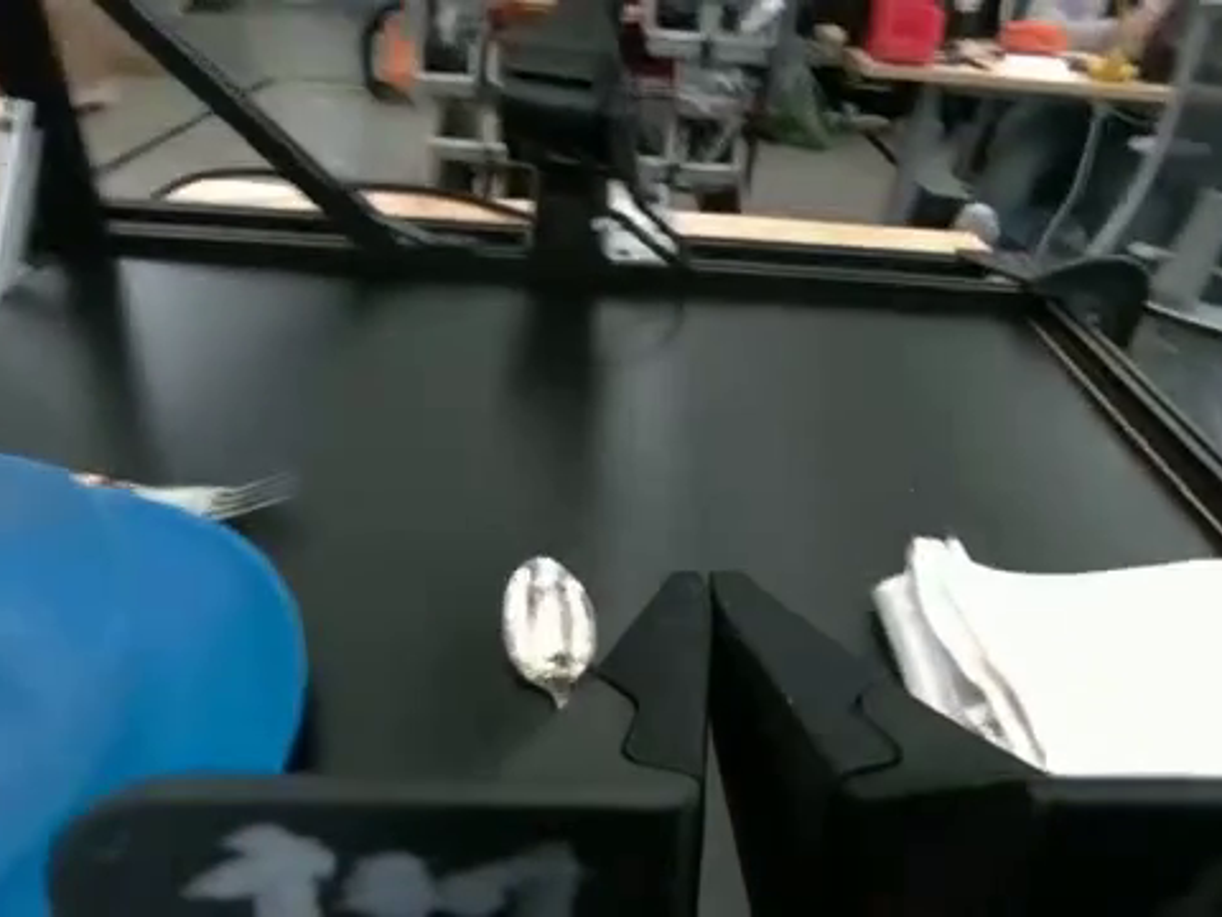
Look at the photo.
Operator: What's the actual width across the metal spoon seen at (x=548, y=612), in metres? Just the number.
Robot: 0.035
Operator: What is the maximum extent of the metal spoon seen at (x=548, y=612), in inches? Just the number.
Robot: 2.1
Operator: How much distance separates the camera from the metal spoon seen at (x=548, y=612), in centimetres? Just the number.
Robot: 31.9
